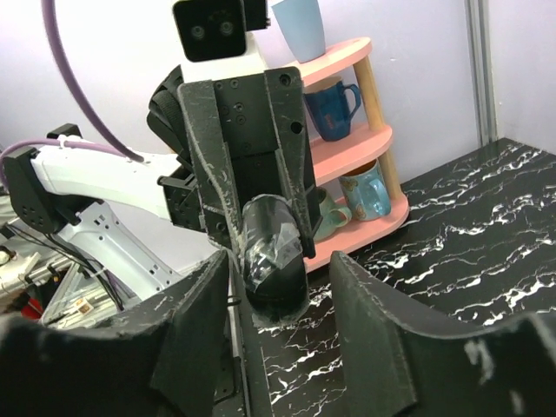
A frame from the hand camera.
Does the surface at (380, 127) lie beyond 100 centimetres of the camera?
No
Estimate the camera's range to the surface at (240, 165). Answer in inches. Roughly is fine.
About 9 inches.
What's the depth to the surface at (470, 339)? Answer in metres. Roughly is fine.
I'd say 0.04 metres.
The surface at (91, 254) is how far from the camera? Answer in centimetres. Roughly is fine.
It's roughly 47 centimetres from the lens.
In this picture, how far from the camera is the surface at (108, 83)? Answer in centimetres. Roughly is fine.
That's 66 centimetres.
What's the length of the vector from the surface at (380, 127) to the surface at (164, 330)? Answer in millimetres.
652 millimetres
